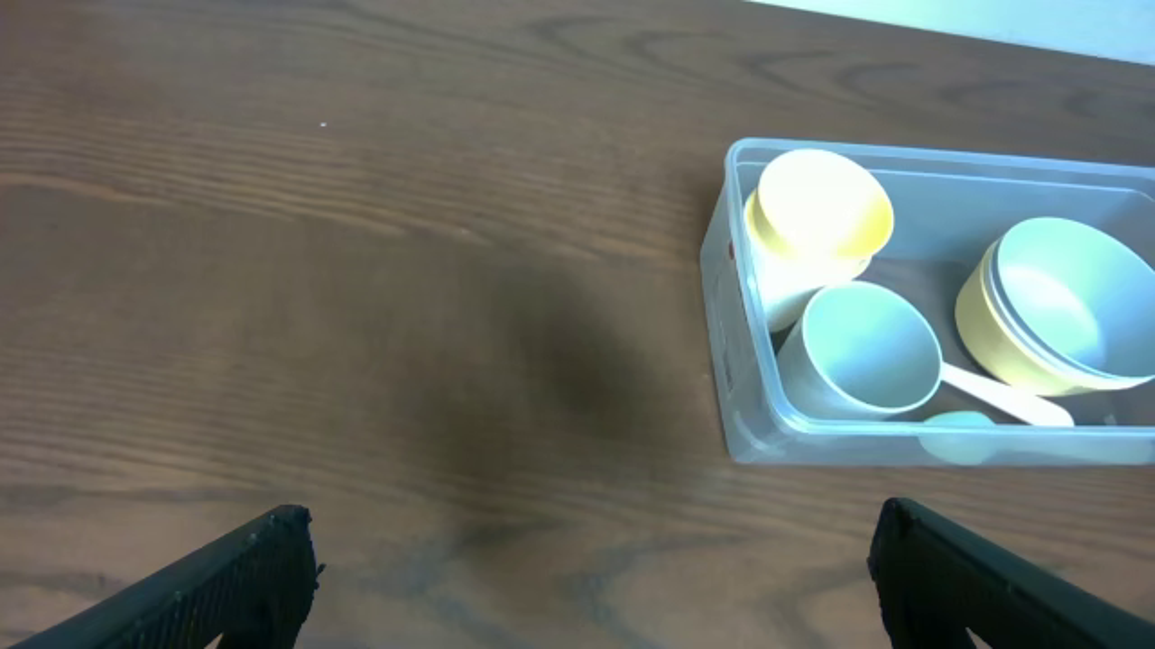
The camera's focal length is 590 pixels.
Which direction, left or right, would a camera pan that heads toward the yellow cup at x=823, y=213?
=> right
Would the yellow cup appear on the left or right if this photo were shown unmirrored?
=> right
